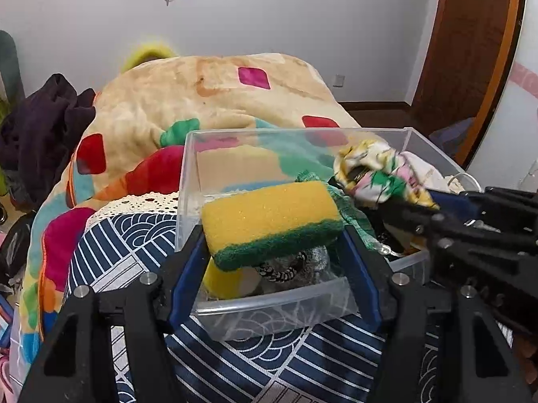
farther one between the colourful blanket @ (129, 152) and the yellow-green sponge:
colourful blanket
real length of the yellow-green sponge (mm):
60
the yellow-green sponge_width (mm):
32
